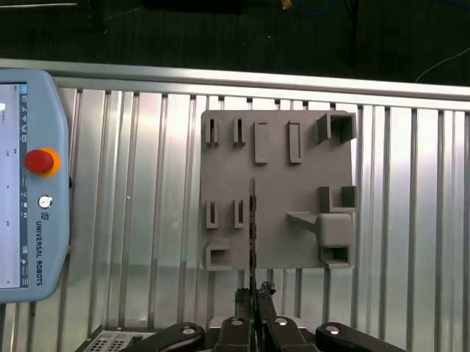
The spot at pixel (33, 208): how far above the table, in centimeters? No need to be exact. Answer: approximately 3 cm
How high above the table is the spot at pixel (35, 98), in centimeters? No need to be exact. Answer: approximately 3 cm
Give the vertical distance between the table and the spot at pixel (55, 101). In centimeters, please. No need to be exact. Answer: approximately 3 cm
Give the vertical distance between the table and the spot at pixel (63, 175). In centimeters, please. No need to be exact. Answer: approximately 3 cm
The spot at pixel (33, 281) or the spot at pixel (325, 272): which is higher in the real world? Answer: the spot at pixel (33, 281)
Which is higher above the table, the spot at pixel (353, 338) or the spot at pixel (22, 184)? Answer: the spot at pixel (353, 338)
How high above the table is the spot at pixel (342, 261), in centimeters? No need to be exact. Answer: approximately 4 cm
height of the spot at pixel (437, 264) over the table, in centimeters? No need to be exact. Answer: approximately 0 cm
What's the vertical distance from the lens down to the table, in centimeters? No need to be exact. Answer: approximately 40 cm
